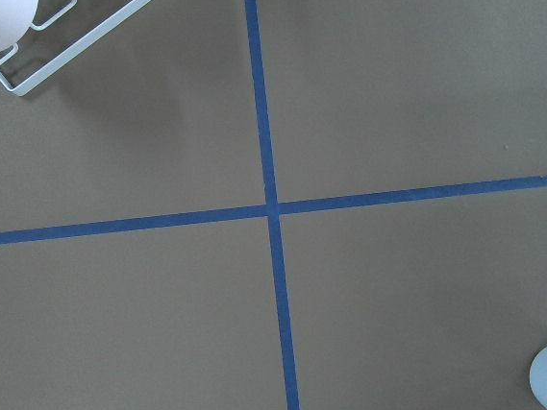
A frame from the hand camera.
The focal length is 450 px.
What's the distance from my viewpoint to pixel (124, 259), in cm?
approx. 38 centimeters
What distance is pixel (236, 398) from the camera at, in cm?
approx. 37 centimeters
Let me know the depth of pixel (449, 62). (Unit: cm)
approx. 39 centimeters
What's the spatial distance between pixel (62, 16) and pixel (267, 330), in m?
approx. 0.32 meters
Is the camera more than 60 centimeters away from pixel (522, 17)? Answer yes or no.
no
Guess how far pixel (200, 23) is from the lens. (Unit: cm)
approx. 39 centimeters
